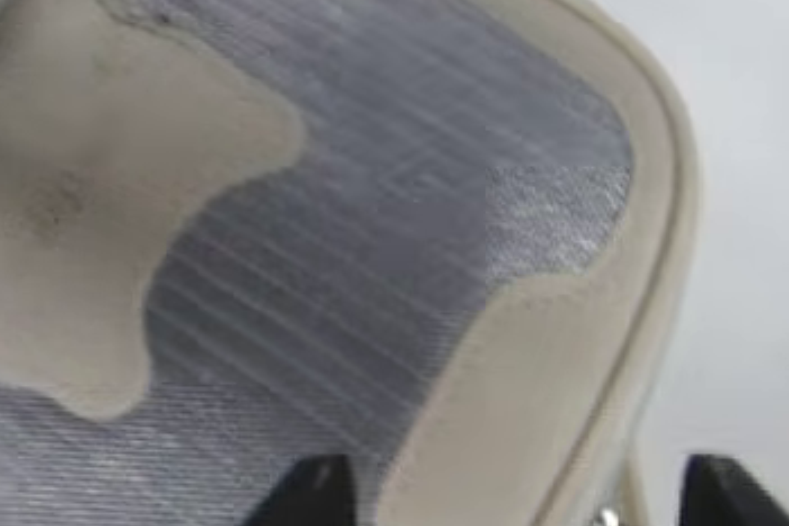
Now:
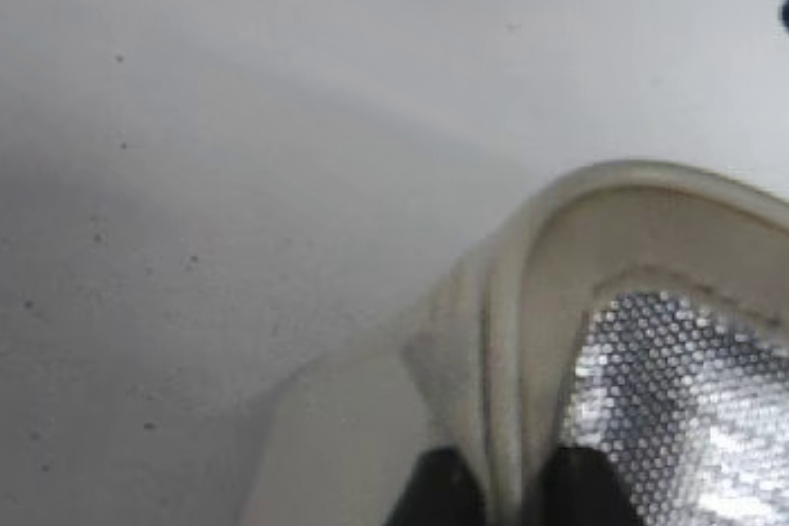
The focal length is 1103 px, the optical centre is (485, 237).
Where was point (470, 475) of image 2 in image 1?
on the gripper
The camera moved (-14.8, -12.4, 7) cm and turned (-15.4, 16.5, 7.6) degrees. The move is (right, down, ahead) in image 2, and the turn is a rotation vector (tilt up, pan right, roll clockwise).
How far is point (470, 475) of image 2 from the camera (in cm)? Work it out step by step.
Same point in image 1: it moves with the camera, so can't triangulate
Depth by eye ≈ 11.0 cm
